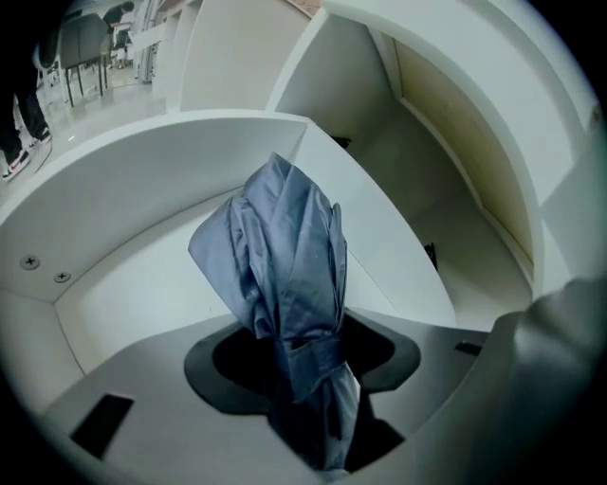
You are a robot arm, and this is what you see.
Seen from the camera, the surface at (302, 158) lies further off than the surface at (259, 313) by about 10.2 centimetres.
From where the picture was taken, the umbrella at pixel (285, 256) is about 6.7 centimetres away.
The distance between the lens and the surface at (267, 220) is 7.0 centimetres.
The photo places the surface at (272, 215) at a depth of 7.0 centimetres.
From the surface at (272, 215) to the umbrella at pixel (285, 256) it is 2.2 centimetres.
